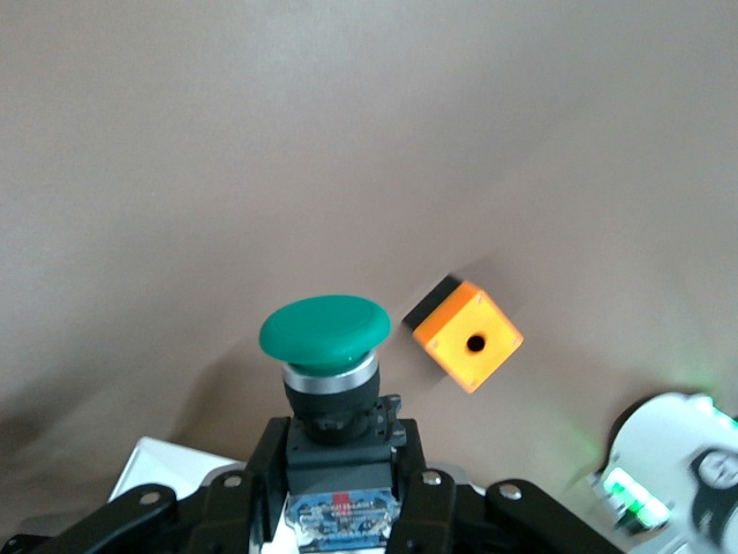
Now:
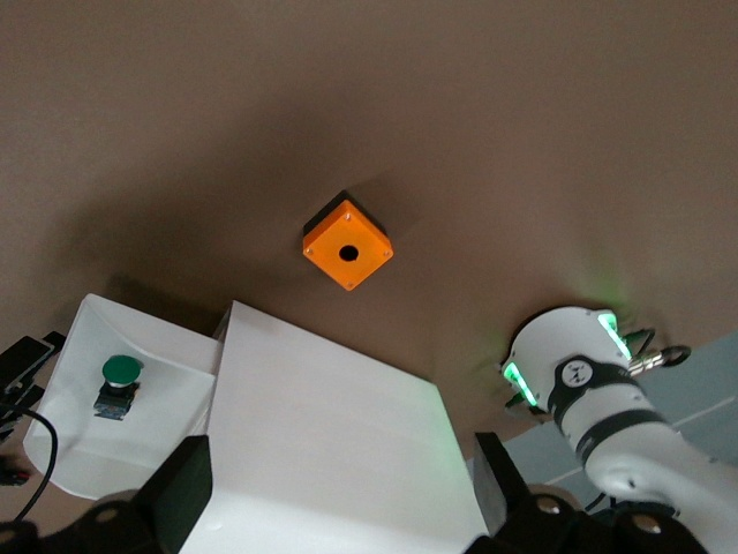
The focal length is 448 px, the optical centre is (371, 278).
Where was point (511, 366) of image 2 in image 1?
[616, 473]
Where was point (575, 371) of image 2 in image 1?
[719, 466]
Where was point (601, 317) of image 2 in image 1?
[701, 402]
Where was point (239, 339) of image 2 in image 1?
hidden
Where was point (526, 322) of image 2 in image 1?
[624, 418]
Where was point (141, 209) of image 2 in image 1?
[210, 309]
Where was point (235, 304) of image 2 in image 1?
hidden
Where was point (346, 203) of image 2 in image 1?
[467, 286]
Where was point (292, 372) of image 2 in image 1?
hidden
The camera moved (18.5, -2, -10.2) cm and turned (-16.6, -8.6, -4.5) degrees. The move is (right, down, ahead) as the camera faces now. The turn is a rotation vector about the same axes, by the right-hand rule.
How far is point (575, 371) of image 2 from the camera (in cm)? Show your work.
Match in image 1: (719, 466)
Lens distortion: small
Without the rotation = (719, 466) rotated by (16.6, 8.6, 4.5) degrees = (790, 371)
Shift in x = 790 - 575 = 215 px
Pixels from centre = 790 - 371 = 419 px
Depth = (focal length * move right - pixels from centre * move ahead) / shift = (448 * 18.5 - 419 * (-10.2)) / 215 = (8288 - (-4273.8)) / 215 = 12561.8 / 215 = 58.4 cm
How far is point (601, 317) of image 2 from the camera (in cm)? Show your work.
Match in image 1: (701, 402)
Lens distortion: small
Without the rotation = (701, 402) rotated by (16.6, 8.6, 4.5) degrees = (791, 306)
Shift in x = 791 - 601 = 190 px
Pixels from centre = 791 - 371 = 420 px
Depth = (focal length * move right - pixels from centre * move ahead) / shift = (448 * 18.5 - 420 * (-10.2)) / 190 = (8288 - (-4284)) / 190 = 12572 / 190 = 66.2 cm
